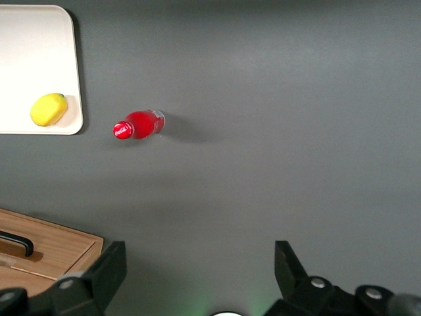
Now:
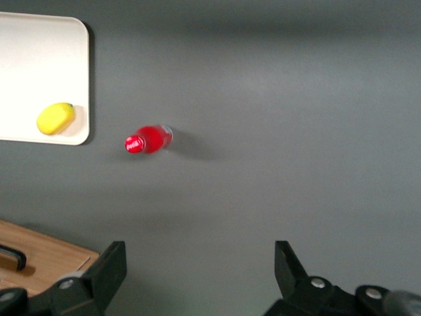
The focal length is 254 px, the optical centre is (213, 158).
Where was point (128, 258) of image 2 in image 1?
[131, 241]
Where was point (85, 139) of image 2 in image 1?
[79, 129]
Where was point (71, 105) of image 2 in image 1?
[62, 95]
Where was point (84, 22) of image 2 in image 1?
[67, 9]
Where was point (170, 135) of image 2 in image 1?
[161, 119]
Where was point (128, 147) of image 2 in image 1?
[116, 133]
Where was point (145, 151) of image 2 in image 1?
[135, 137]
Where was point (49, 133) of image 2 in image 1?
[43, 125]
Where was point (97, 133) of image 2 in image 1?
[91, 121]
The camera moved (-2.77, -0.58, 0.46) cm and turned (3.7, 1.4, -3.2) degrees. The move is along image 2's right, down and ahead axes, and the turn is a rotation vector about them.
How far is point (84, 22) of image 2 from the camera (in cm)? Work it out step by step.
In image 1: (67, 9)
Lens distortion: small
Corrected for the turn = (67, 9) rotated by (-3.7, -1.4, 3.2) degrees = (72, 21)
Disparity in x = 72 − 84 = -12 px
Pixels from centre = 72 − 213 = -141 px
Depth = (focal length × move right − pixels from centre × move ahead) / disparity = (254 × (-2.77) − (-141) × 0.46) / (-12) = (-703.58 − (-64.86)) / (-12) = -638.72 / (-12) = 53.2 cm
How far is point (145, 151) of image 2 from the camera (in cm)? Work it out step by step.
In image 1: (135, 137)
Lens distortion: small
Corrected for the turn = (135, 137) rotated by (-3.7, -1.4, 3.2) degrees = (129, 149)
Disparity in x = 129 − 145 = -16 px
Pixels from centre = 129 − 213 = -84 px
Depth = (focal length × move right − pixels from centre × move ahead) / disparity = (254 × (-2.77) − (-84) × 0.46) / (-16) = (-703.58 − (-38.64)) / (-16) = -664.94 / (-16) = 41.6 cm
